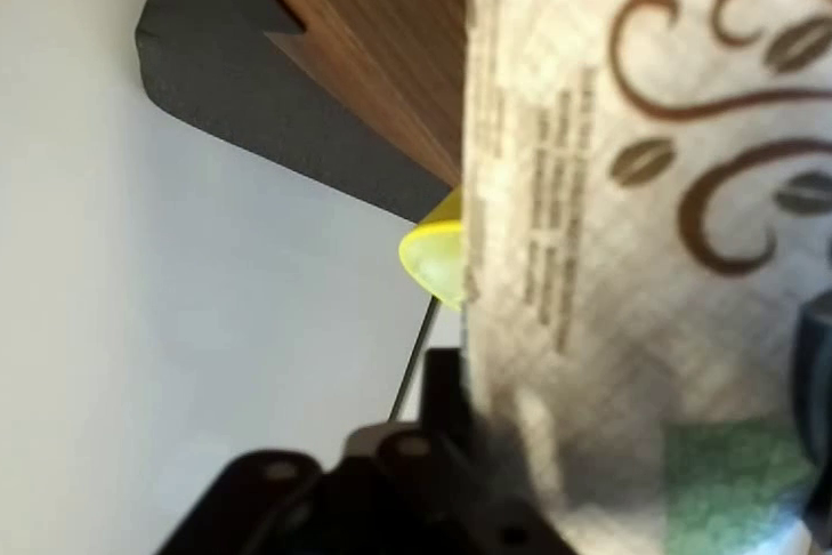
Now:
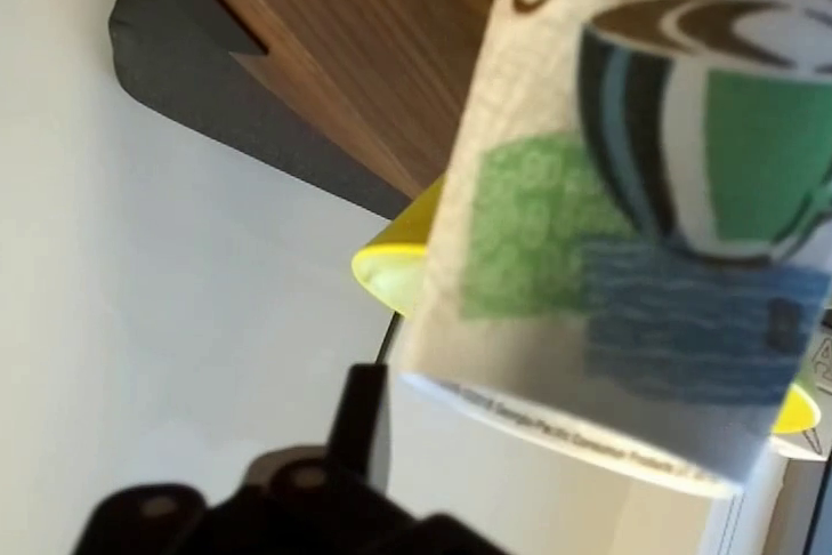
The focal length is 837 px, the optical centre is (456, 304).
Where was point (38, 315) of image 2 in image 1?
[70, 327]
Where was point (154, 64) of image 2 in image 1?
[180, 73]
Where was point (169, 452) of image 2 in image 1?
[202, 462]
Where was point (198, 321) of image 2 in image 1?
[228, 330]
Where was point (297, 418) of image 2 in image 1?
[329, 426]
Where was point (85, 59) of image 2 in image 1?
[112, 72]
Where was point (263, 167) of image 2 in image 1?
[290, 174]
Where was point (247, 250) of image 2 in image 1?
[276, 258]
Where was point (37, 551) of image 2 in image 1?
out of view
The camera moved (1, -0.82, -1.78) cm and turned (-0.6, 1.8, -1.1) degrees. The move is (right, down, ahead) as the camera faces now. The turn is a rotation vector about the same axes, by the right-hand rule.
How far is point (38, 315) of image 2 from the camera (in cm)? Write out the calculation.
In image 1: (70, 327)
Lens distortion: small
Without the rotation = (70, 327) rotated by (0.6, -1.8, 1.1) degrees = (37, 311)
Disparity in y = 311 - 315 = -4 px, too small to triangulate
Depth by eye: about 146.5 cm
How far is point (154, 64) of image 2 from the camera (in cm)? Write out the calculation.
In image 1: (180, 73)
Lens distortion: small
Without the rotation = (180, 73) rotated by (0.6, -1.8, 1.1) degrees = (154, 55)
Disparity in y = 55 - 64 = -9 px, too small to triangulate
Depth by eye: about 138.8 cm
